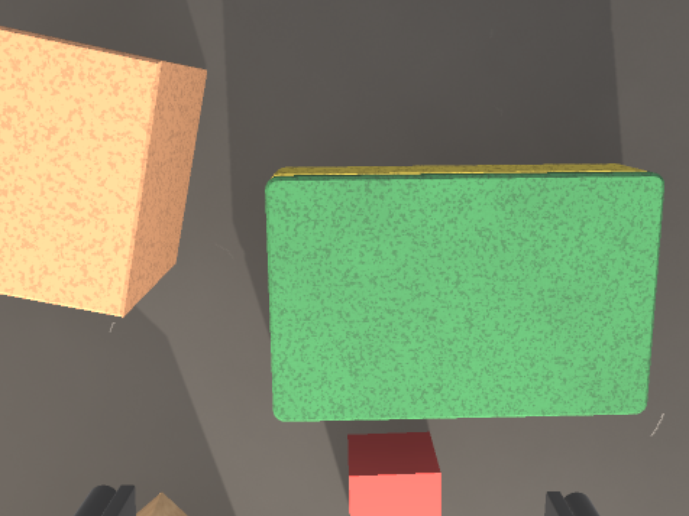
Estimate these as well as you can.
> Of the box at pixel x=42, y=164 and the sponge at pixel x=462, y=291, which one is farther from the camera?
the sponge
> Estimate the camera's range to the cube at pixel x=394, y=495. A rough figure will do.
~0.23 m
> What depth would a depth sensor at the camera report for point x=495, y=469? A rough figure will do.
~0.26 m
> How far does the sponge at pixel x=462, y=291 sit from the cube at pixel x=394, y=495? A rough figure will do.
~0.07 m
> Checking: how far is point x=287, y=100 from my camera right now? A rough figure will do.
~0.23 m
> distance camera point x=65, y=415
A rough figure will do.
~0.25 m
